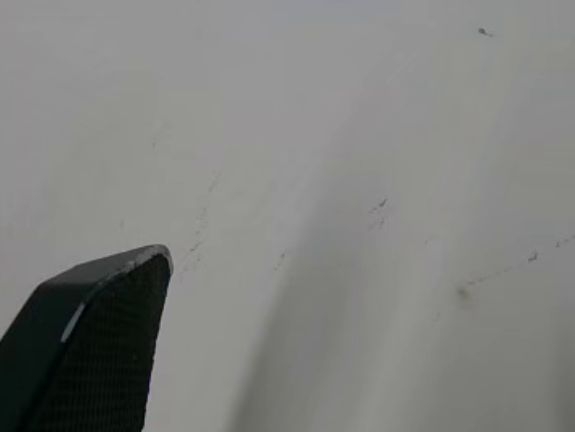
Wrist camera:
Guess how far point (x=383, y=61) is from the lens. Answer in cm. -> 21.3
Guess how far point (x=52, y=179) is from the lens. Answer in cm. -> 18.9
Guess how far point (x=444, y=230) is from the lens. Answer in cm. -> 17.4
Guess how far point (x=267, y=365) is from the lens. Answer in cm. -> 15.4
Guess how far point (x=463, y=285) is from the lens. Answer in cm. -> 16.4
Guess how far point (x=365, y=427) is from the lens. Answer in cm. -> 14.5
